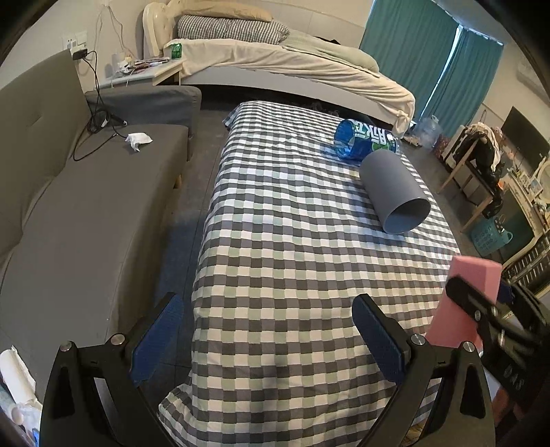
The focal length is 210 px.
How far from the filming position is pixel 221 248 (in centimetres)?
18.7

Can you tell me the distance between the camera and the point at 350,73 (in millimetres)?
1088

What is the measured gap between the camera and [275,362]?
14.0 centimetres

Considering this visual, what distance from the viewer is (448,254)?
9.63 inches

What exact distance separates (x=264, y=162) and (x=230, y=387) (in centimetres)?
25.6

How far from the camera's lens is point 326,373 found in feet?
0.457

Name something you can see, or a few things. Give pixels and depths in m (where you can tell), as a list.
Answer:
- table (289, 261): 0.192 m
- grey sofa (76, 206)

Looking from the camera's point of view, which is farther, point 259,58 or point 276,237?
point 259,58

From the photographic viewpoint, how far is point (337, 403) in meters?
0.123

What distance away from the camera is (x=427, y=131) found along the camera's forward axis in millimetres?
1922

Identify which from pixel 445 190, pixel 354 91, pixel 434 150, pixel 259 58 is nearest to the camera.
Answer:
pixel 259 58

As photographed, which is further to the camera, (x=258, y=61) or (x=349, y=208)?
(x=258, y=61)

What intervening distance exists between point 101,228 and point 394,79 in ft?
12.302

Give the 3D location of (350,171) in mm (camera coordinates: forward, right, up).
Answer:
(300, 129, 100)

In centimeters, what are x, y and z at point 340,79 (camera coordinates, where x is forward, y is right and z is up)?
(113.7, 52.4, 110.7)

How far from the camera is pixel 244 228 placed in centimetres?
20.4

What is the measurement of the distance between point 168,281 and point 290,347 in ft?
1.909

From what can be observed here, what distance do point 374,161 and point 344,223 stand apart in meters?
0.097
